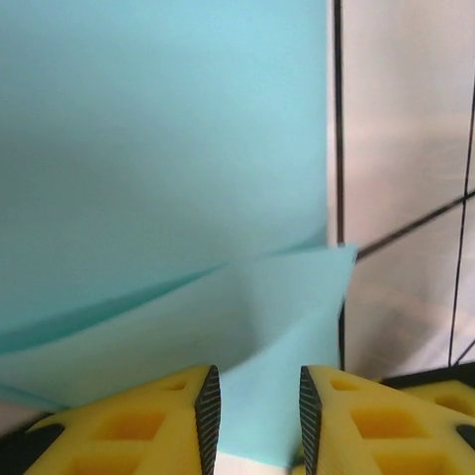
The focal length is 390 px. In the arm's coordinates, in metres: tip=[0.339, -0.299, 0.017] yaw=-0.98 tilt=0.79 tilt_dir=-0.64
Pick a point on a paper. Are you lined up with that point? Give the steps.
Paper: at (257, 319)
Where the gripper would land if lowered straight down: (232, 366)
Offset right in the image ≈ 0.009 m
Offset up in the image ≈ 0.010 m
Image right, in the arm's axes = (cos(yaw), sin(yaw)) = (cos(-0.98), sin(-0.98)) = (0.557, -0.830)
Image up, in the arm's axes = (-sin(yaw), cos(yaw)) = (0.830, 0.557)
Move = offset right * image right + offset up * image up = 0.009 * (0.557, -0.830) + 0.010 * (0.830, 0.557) = (0.013, -0.002) m
New position = tip + move = (0.339, -0.299) + (0.013, -0.002) = (0.352, -0.301) m
Length of the move = sqrt(0.013^2 + (-0.002)^2) = 0.013 m
Lined up (within 0.02 m)? 0.013 < 0.02, so yes
